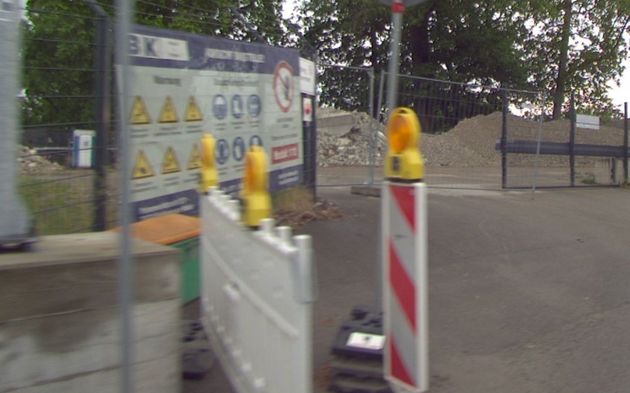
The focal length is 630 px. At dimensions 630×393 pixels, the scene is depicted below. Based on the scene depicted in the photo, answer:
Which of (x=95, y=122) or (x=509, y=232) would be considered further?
(x=509, y=232)

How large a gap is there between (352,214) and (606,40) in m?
42.3

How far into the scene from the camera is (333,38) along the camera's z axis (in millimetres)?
43852

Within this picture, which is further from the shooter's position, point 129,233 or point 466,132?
point 466,132

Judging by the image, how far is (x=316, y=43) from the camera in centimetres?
4906

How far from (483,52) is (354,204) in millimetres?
32810

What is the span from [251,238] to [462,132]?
26636 mm

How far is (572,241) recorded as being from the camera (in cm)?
818

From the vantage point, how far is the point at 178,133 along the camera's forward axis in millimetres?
6104

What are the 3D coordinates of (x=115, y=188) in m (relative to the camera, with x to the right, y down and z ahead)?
(-1.75, -0.08, 5.89)

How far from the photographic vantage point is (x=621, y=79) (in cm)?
4667

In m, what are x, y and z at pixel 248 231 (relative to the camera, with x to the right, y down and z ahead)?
(-0.70, 0.36, 7.10)

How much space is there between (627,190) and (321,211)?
9097 millimetres

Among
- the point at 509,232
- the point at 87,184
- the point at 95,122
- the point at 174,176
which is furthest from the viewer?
the point at 509,232

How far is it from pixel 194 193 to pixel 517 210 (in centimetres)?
579

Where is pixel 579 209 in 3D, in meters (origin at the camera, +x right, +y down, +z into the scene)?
(4.57, 0.24, 10.42)

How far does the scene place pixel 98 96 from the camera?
522 centimetres

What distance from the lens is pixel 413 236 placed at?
25.4 ft

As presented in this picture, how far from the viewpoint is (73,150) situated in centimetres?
508

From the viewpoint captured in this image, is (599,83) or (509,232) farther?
(599,83)

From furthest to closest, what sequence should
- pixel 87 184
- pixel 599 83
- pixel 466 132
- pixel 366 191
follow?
1. pixel 599 83
2. pixel 466 132
3. pixel 366 191
4. pixel 87 184

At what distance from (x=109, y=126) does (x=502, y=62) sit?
37.2 meters

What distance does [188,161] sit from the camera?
6.25m
